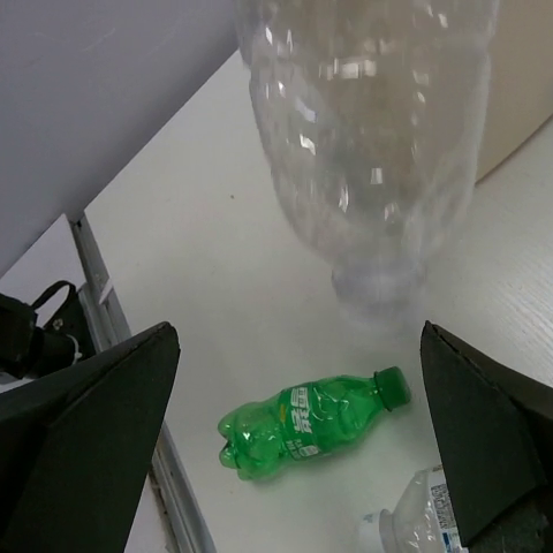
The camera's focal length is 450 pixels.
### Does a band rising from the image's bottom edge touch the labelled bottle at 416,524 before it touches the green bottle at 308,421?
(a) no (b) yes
(b) yes

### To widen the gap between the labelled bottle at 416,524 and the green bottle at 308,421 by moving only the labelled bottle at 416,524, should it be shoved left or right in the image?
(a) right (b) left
(a) right

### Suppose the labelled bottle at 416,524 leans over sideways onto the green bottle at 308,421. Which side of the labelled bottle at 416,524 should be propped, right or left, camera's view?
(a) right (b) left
(b) left

